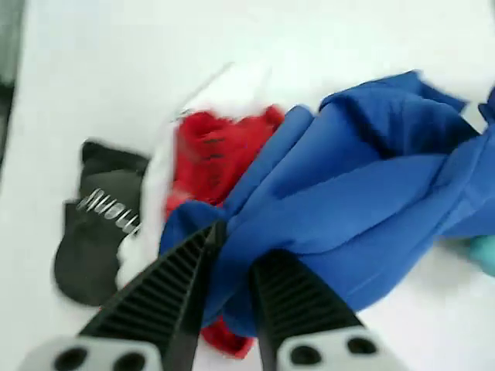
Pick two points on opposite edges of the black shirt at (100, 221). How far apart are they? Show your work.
Physical size ≈ 15.2 cm
Endpoints: (77, 302), (121, 150)
Apparent size = √((121 - 77)² + (302 - 150)²) = 158 px
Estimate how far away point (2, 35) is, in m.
0.47
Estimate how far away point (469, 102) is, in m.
0.29
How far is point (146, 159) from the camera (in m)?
0.34
